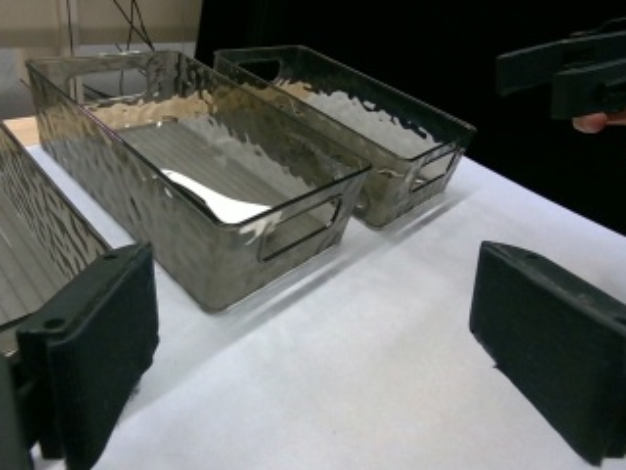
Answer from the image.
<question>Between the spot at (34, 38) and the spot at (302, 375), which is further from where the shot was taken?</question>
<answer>Of the spot at (302, 375) and the spot at (34, 38), the one sitting further away is the spot at (34, 38).</answer>
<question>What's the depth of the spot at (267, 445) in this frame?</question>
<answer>From where the picture was taken, the spot at (267, 445) is about 220 mm away.</answer>
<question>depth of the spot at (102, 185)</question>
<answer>Looking through the camera, the spot at (102, 185) is about 312 mm away.</answer>
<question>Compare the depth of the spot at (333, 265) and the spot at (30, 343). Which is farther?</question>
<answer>Given the spot at (333, 265) and the spot at (30, 343), the farther one from the lens is the spot at (333, 265).</answer>
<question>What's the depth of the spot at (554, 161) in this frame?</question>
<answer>Seen from the camera, the spot at (554, 161) lies at a depth of 829 mm.</answer>
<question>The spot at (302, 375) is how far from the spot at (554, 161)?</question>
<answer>The distance of the spot at (554, 161) from the spot at (302, 375) is about 764 mm.</answer>
